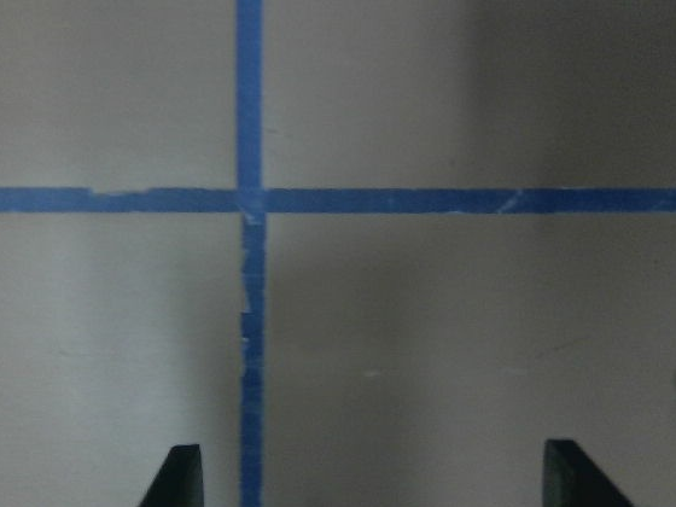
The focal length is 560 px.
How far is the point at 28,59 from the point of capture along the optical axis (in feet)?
0.684

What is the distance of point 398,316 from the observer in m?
0.234

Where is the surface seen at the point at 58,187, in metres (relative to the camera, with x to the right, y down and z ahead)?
(-0.110, -0.026, 0.218)

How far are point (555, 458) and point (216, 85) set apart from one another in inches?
6.67

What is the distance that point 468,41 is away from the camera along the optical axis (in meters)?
0.214

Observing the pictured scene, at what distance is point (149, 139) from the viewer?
0.708 feet

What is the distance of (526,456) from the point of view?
0.816 feet

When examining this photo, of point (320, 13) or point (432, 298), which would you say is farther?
point (432, 298)

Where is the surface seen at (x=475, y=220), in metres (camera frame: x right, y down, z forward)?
(0.055, -0.013, 0.227)

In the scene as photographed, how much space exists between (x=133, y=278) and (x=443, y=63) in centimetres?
14.9

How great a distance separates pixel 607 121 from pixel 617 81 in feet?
0.050

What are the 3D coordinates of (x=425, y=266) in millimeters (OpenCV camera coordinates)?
(36, 5, 230)

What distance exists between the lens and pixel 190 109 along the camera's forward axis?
214 millimetres

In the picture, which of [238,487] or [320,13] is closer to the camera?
[320,13]

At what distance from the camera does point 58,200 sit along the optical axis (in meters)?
0.219

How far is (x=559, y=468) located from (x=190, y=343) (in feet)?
0.495

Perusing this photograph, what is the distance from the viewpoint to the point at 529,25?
8.43 inches

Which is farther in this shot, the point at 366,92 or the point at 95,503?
the point at 95,503

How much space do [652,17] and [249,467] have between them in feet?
0.802

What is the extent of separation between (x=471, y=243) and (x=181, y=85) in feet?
0.426

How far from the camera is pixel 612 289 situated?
9.27 inches
